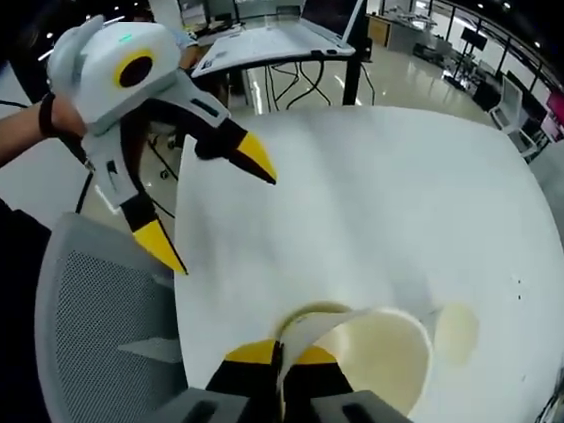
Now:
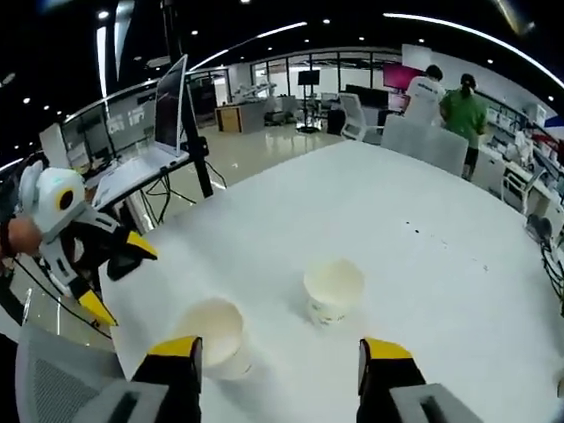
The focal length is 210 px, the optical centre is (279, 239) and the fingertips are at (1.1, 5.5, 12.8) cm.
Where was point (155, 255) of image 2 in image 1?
[273, 177]
